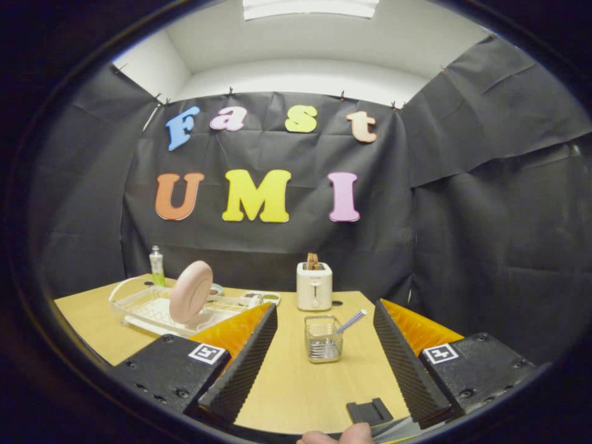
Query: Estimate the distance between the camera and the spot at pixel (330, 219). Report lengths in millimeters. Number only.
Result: 1037
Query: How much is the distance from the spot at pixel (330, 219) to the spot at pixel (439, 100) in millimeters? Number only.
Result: 1028
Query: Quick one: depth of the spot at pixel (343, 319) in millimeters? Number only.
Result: 543
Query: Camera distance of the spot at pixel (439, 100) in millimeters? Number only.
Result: 650
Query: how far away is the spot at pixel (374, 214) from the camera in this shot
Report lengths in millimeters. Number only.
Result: 1053
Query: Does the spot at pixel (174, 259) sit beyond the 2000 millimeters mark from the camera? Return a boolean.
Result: False
